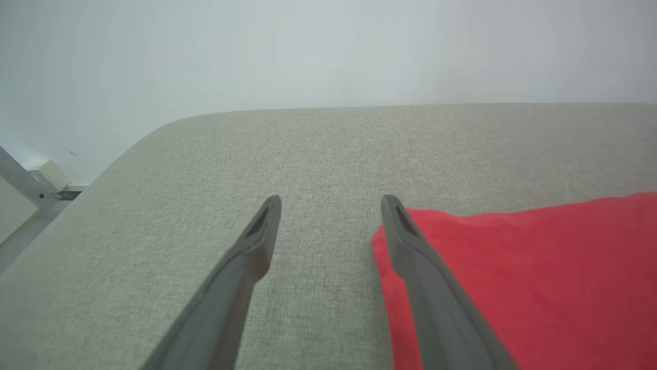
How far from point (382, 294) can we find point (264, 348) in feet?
0.23

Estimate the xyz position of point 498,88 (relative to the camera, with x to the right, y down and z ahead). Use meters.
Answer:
(0.324, -0.207, 0.465)

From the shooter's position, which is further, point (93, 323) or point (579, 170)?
point (579, 170)

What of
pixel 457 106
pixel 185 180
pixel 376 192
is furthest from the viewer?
pixel 457 106

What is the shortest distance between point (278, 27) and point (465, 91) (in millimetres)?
368

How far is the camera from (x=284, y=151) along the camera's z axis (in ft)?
0.84

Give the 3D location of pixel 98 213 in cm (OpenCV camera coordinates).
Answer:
(-21.3, 1.6, 21.9)

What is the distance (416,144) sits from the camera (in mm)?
248

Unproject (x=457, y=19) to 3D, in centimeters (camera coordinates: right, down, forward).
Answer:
(21.3, -29.4, 40.0)

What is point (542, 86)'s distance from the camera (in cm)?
45.6

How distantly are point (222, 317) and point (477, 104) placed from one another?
1.192ft

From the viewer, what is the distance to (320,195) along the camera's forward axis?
0.20 meters

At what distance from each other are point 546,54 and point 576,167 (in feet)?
1.16

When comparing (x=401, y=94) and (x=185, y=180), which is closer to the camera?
(x=185, y=180)

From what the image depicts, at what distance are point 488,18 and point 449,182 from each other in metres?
0.38

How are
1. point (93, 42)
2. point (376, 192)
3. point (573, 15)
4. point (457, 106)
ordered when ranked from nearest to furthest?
point (376, 192)
point (457, 106)
point (573, 15)
point (93, 42)

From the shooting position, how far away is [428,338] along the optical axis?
0.07m

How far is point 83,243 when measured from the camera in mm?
194

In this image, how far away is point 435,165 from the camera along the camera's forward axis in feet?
0.72

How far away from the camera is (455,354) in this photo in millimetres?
56

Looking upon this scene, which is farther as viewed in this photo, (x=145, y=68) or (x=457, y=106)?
(x=145, y=68)

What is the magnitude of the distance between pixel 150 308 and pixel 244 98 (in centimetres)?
46.1

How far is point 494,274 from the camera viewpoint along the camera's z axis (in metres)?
0.14
